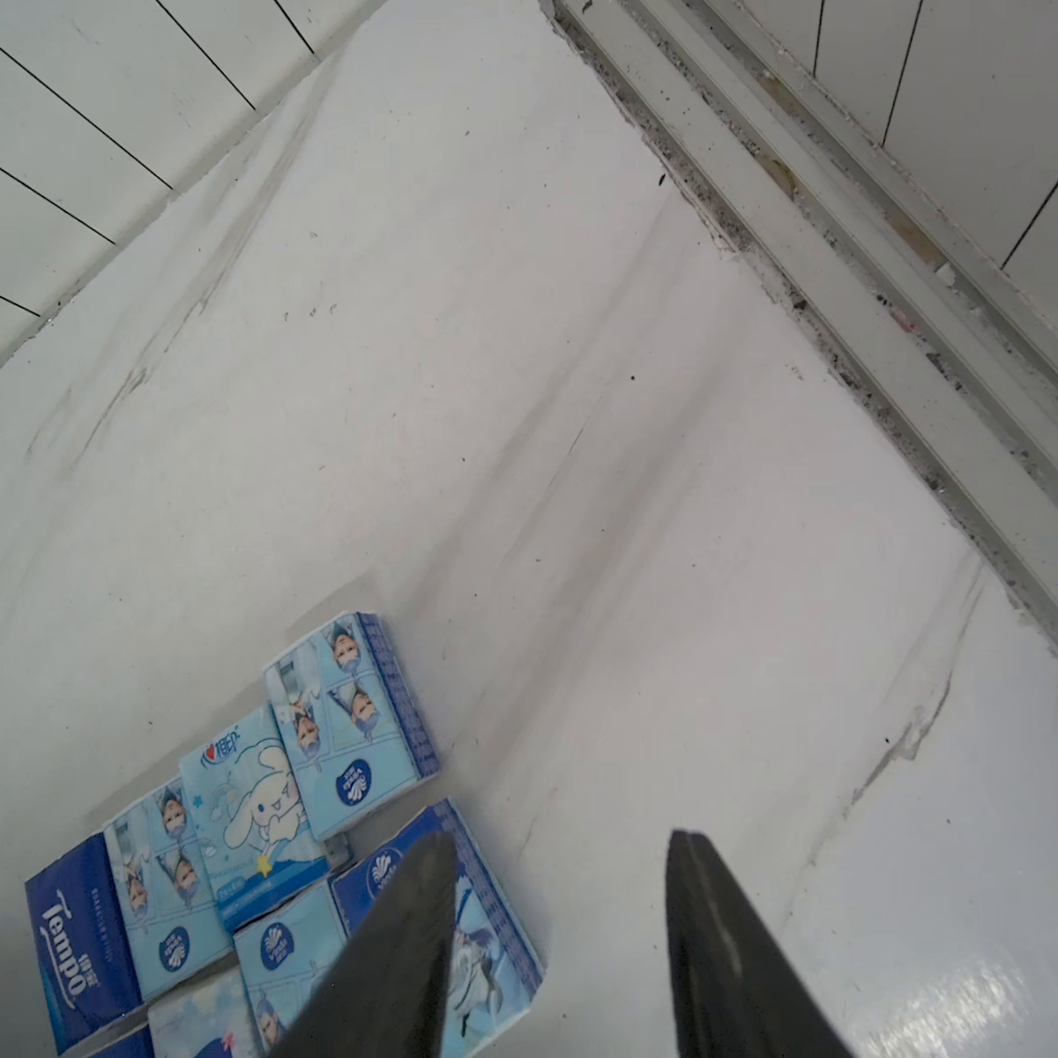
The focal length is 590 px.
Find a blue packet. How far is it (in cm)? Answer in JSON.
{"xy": [356, 740], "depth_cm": 24.3}
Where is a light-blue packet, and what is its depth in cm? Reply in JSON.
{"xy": [167, 909], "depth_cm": 25.5}
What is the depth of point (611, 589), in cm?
25.1
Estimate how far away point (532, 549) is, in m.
0.265
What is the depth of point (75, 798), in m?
0.320
